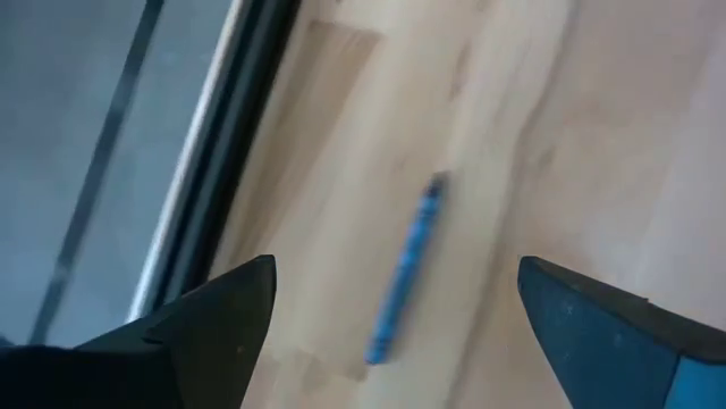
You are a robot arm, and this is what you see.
I want to know how far the blue crayon at [432, 199] is from the camera.
A) 41 mm
B) 167 mm
C) 83 mm
Answer: B)
Sideways adjustment for the blue crayon at [432, 199]? Give it in mm. A rough figure will do.
Answer: Right: 20 mm.
